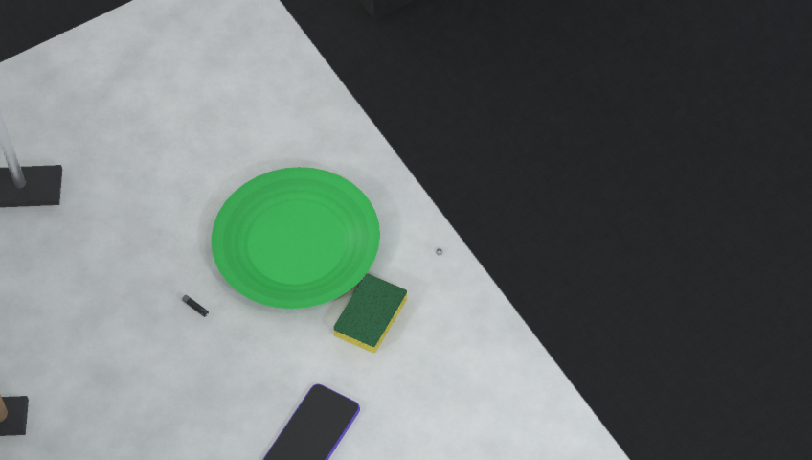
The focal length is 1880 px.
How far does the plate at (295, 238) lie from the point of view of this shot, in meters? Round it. About 2.8 m
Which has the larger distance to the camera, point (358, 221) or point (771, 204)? Point (771, 204)
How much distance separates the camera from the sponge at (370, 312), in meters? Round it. About 2.7 m
